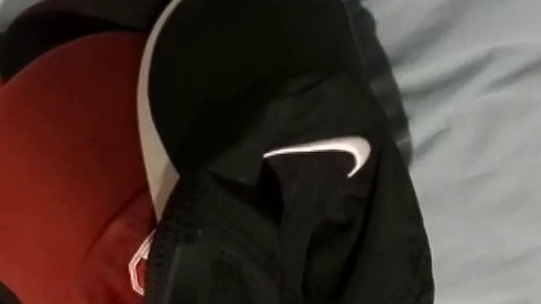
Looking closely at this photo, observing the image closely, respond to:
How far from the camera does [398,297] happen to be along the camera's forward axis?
13.19 inches

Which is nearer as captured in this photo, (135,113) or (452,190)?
(135,113)

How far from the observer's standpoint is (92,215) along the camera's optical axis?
12.93 inches

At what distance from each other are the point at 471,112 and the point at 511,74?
29 mm

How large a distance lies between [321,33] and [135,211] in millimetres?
114

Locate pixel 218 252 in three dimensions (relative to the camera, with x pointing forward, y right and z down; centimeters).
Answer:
(29.0, -2.0, 3.8)

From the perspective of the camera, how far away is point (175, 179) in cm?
30.8

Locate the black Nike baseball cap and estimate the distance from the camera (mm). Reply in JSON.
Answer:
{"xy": [293, 228], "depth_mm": 337}

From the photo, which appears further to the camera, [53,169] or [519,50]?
[519,50]

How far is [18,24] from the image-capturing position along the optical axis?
14.26 inches

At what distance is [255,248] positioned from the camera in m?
0.304

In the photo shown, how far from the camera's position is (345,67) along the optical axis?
0.340 metres

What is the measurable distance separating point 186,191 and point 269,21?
0.091 metres

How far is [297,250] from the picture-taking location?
348mm

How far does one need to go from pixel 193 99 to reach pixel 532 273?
0.842ft

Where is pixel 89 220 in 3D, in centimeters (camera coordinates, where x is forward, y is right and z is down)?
(32.9, -7.7, 3.0)

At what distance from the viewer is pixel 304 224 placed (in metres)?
0.341

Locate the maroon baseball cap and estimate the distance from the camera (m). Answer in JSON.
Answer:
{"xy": [46, 154], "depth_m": 0.325}
